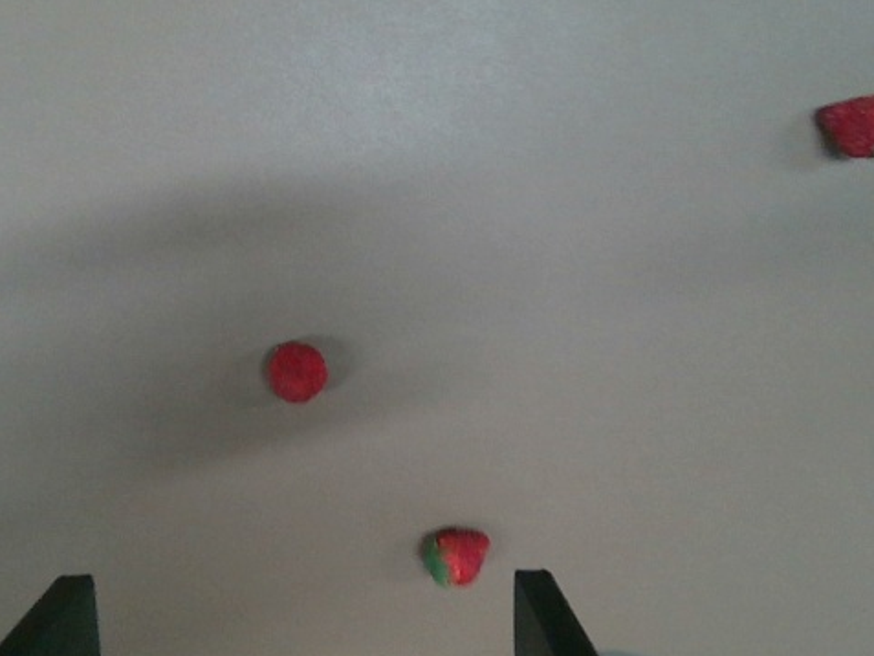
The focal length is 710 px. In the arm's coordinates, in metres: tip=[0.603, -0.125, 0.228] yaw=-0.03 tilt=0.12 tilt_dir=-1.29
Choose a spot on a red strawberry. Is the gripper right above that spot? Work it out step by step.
Red strawberry: at (865, 125)
Where the gripper would land: (314, 332)
Gap right in the image ≈ 0.286 m
Gap up in the image ≈ 0.107 m
Image right, in the arm's axes = (cos(yaw), sin(yaw)) = (cos(-0.03), sin(-0.03)) = (1.000, -0.030)
Image up, in the arm's axes = (-sin(yaw), cos(yaw)) = (0.030, 1.000)
Move = gap right × image right + gap up × image up = 0.286 × (1.000, -0.030) + 0.107 × (0.030, 1.000) = (0.289, 0.098) m
Target = tip + move = (0.603, -0.125) + (0.289, 0.098) = (0.892, -0.027) m
Length of the move = √(0.289² + 0.098²) = 0.305 m
Lined up (within 0.02 m)? 0.305 ≥ 0.02, so no
